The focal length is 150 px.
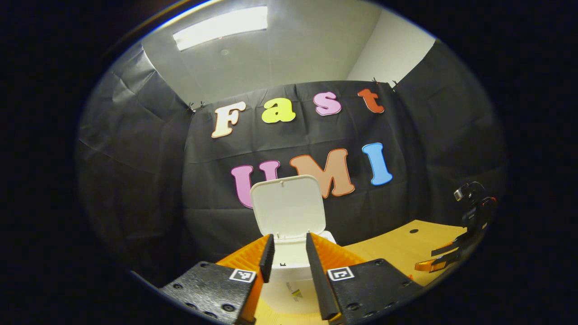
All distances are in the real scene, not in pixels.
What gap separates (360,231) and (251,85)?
7.990 ft

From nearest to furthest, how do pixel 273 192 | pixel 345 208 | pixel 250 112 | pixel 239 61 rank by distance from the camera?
pixel 273 192, pixel 345 208, pixel 250 112, pixel 239 61

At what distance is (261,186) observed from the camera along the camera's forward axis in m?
0.344

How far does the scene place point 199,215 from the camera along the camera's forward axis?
72.1 centimetres

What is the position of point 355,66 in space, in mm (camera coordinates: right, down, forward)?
(1051, -1750, 1570)

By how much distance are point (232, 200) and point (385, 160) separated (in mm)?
958

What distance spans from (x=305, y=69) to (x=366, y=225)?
2.309 meters

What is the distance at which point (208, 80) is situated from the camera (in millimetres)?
1516

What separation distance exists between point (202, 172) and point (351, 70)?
2.602 metres

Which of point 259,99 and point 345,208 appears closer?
point 345,208

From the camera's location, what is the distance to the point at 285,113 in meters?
0.865

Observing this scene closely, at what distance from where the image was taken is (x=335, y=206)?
727 mm

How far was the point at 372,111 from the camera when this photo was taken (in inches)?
32.39

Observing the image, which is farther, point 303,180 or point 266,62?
point 266,62

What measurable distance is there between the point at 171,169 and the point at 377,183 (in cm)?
123.5

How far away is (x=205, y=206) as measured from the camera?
29.18 inches

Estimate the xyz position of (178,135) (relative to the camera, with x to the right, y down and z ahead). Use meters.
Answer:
(-0.746, -0.215, 0.739)

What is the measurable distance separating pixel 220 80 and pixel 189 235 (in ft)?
7.163

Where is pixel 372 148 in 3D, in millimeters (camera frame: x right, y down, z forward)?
(512, -103, 765)

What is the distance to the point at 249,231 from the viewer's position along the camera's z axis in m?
0.718

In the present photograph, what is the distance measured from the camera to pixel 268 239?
133 millimetres

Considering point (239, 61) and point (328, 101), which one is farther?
point (239, 61)

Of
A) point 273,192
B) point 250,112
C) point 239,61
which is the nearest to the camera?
point 273,192
